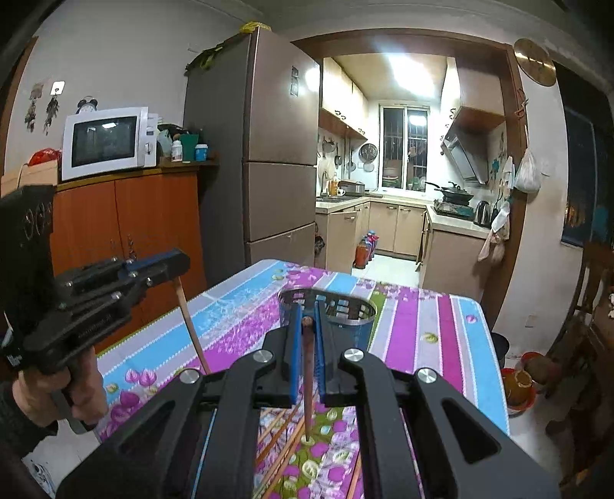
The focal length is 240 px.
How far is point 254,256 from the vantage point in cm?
103.8

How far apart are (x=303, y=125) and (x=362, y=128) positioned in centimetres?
212.9

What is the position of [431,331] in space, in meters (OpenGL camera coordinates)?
(0.288, -0.180, -0.476)

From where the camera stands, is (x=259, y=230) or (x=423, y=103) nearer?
(x=259, y=230)

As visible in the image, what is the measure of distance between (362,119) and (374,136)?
0.428 m

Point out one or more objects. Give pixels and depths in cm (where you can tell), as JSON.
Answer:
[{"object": "orange wooden cabinet", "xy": [127, 230], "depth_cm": 69.8}, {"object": "tall brown refrigerator", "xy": [276, 154], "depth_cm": 101.7}, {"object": "lit kitchen", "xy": [407, 173], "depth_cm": 321.3}, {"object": "white microwave", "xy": [108, 142]}, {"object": "scattered chopsticks", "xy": [291, 446], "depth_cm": 23.8}, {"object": "utensil holder", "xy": [353, 319]}]

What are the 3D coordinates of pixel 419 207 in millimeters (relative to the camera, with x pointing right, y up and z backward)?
(1432, 595, -2765)

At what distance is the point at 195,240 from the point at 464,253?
5.489 ft

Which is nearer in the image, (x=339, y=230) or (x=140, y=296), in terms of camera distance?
(x=140, y=296)

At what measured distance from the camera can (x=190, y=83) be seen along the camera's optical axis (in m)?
0.997

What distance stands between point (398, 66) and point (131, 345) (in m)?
2.888

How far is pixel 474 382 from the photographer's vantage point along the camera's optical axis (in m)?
0.309

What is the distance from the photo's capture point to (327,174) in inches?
115.52

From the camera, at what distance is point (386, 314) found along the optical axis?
549mm

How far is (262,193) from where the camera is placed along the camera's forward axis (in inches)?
39.28

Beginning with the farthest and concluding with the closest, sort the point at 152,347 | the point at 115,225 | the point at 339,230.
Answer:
the point at 339,230
the point at 115,225
the point at 152,347

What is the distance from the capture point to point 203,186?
3.581 ft

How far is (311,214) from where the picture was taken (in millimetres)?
1387
